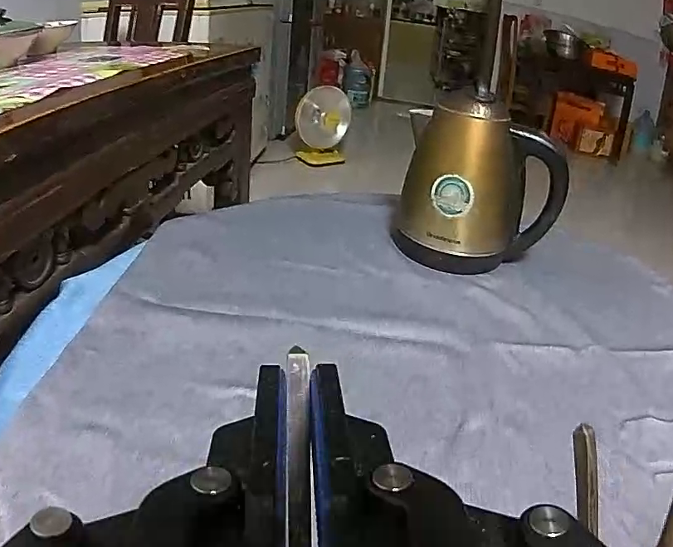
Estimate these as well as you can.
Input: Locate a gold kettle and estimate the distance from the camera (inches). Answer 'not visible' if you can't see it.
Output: <464, 202>, 23.5 inches
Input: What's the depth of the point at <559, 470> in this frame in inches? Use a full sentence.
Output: In camera coordinates, the point at <559, 470> has a depth of 14.6 inches.
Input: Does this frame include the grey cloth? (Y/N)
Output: Y.
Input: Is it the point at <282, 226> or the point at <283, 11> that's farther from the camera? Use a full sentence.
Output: From the camera's viewpoint, the farther of the point at <282, 226> and the point at <283, 11> is the point at <283, 11>.
